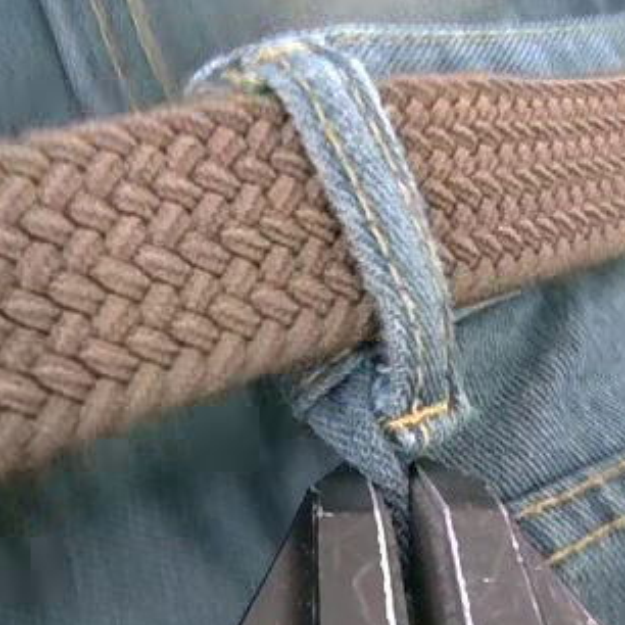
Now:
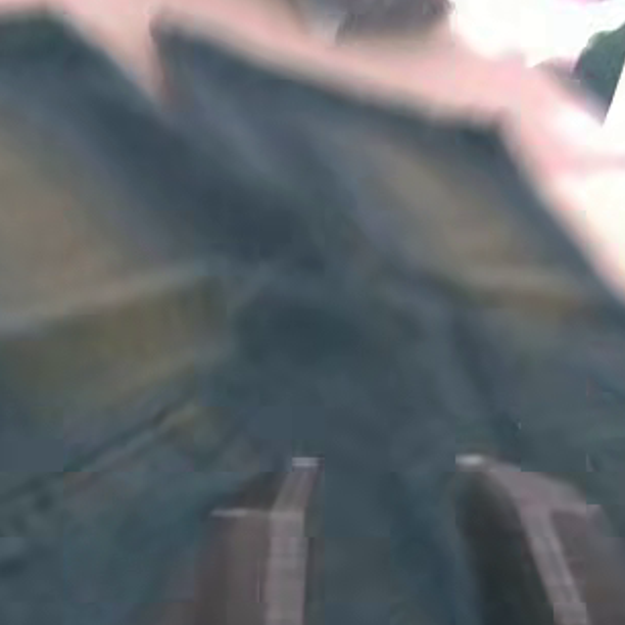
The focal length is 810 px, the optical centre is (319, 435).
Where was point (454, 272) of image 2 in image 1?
out of view
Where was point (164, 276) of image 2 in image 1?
out of view
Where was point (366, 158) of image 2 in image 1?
out of view
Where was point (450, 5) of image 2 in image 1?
out of view
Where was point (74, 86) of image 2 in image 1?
out of view
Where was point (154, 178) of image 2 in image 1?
out of view
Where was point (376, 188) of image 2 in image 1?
out of view
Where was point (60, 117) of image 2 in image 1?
out of view
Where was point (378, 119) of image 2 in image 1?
out of view
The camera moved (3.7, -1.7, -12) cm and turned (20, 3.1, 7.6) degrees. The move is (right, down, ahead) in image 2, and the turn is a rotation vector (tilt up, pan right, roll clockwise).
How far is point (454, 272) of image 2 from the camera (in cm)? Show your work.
Same point in image 1: out of view, so can't triangulate
Depth by eye ~ 41.4 cm
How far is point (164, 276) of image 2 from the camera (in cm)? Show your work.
Same point in image 1: out of view, so can't triangulate
Depth by eye ~ 30.7 cm
